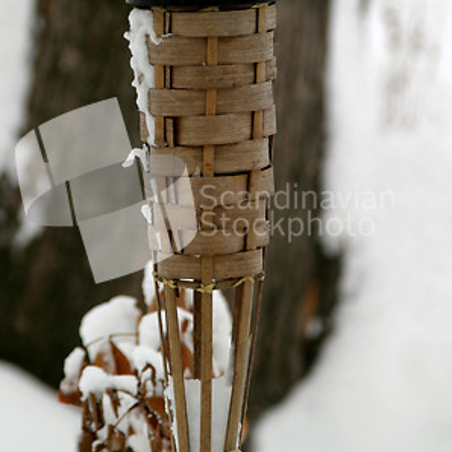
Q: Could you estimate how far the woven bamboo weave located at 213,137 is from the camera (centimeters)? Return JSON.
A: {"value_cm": 69.1}
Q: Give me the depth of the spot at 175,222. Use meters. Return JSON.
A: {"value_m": 0.710}
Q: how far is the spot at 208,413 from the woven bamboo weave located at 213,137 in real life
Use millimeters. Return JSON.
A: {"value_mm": 175}
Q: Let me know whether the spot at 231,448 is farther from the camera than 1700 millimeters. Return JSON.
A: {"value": false}
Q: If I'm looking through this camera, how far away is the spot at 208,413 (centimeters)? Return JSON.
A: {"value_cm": 73.0}
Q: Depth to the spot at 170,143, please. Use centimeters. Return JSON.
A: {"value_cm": 69.9}
